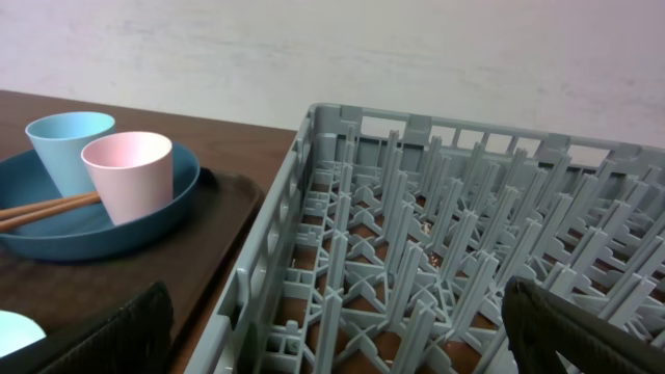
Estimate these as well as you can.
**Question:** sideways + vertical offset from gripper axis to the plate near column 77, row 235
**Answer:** Left 0.202 m, down 0.076 m.

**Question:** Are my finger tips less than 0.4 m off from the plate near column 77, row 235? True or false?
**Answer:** True.

